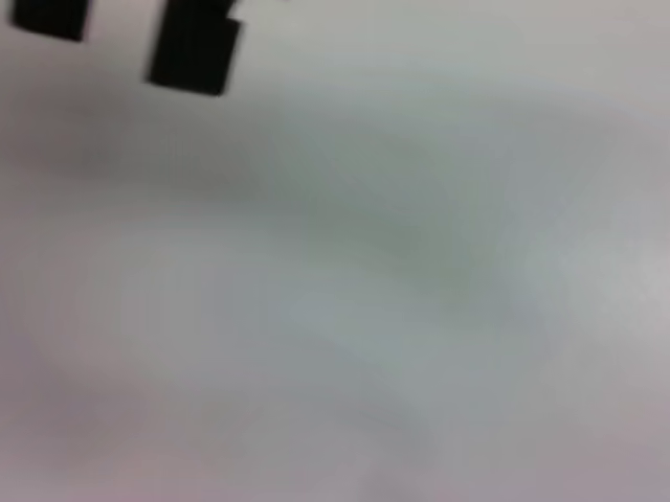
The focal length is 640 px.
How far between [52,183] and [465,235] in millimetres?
175

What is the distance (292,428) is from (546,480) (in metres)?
0.098

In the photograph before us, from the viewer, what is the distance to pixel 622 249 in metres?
0.291

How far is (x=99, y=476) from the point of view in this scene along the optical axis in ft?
0.720

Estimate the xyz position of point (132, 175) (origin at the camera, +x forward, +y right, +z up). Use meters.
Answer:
(0.269, -0.082, 0.034)

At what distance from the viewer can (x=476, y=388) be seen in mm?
253

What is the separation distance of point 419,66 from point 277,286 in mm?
138

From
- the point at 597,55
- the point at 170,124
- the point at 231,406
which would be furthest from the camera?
the point at 597,55

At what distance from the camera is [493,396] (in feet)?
0.830

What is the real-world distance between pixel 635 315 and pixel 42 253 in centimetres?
24.6

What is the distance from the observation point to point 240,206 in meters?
0.271

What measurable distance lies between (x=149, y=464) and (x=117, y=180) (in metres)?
0.116

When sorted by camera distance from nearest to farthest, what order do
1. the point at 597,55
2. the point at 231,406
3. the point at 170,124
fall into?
1. the point at 231,406
2. the point at 170,124
3. the point at 597,55

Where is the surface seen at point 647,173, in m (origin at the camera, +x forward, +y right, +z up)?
(0.311, 0.154, 0.040)

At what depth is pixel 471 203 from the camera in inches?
11.39

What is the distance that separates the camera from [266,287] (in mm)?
257

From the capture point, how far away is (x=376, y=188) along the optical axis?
28.5 cm

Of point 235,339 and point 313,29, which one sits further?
point 313,29

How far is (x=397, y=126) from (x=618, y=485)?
0.581 ft

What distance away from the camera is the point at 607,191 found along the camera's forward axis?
30.3cm

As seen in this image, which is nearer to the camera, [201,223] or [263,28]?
[201,223]

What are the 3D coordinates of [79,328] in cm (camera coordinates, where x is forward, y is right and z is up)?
(23.9, -9.3, -2.7)

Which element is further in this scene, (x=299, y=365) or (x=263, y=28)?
(x=263, y=28)
